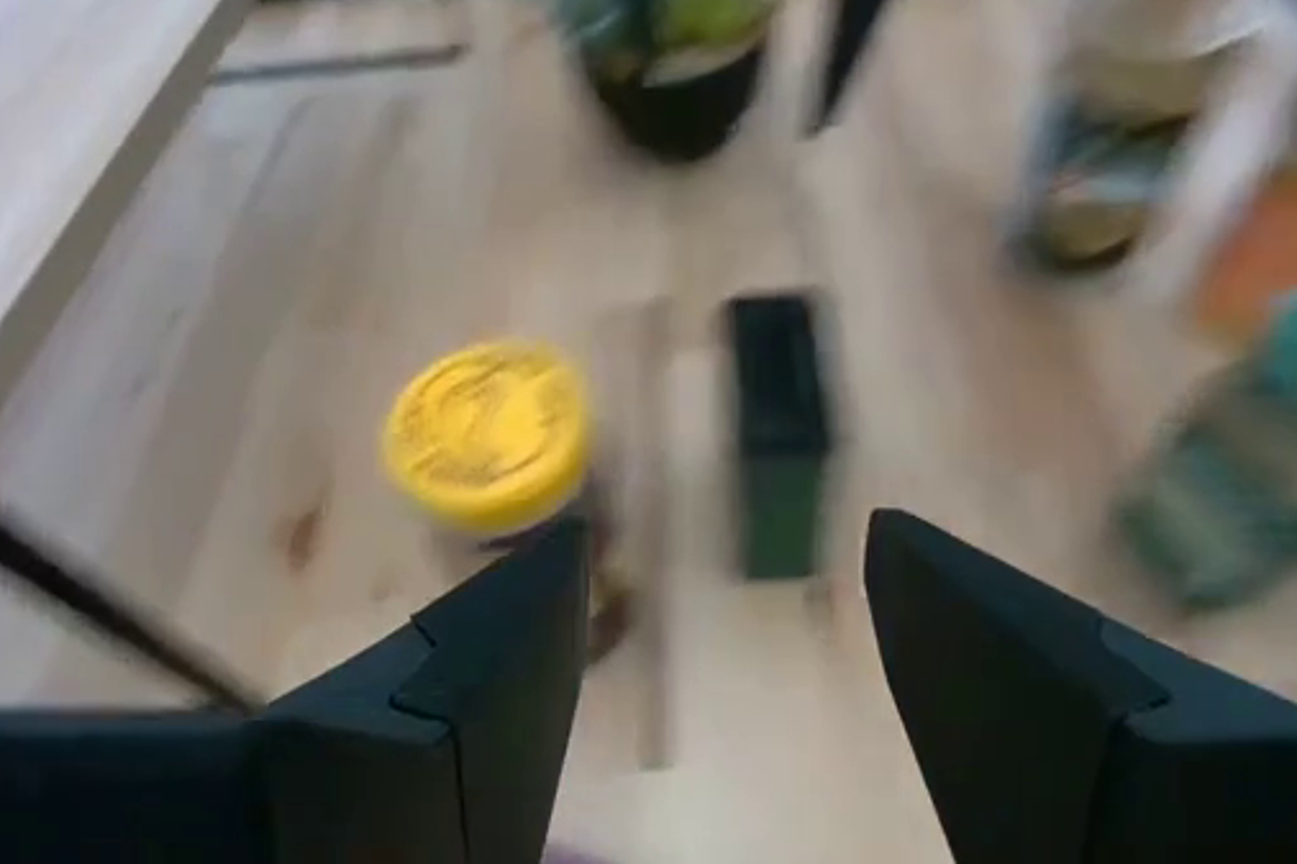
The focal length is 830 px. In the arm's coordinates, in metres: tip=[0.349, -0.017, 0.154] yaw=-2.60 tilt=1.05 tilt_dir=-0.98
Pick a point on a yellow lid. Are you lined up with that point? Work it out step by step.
Yellow lid: at (485, 437)
Going straight down, the gripper lands at: (749, 849)
Error right in the picture ≈ -0.055 m
Error up in the picture ≈ 0.062 m
Picture right, in the arm's axes = (cos(yaw), sin(yaw)) = (cos(-2.60), sin(-2.60)) = (-0.857, -0.516)
Picture up, in the arm's axes = (-sin(yaw), cos(yaw)) = (0.516, -0.857)
Move = error right × picture right + error up × picture up = -0.055 × (-0.857, -0.516) + 0.062 × (0.516, -0.857) = (0.079, -0.025) m
Goal = tip + move = (0.349, -0.017) + (0.079, -0.025) = (0.428, -0.042) m
Distance to move = √(0.079² + (-0.025)²) = 0.083 m
Lined up (within 0.02 m)? 0.083 ≥ 0.02, so no
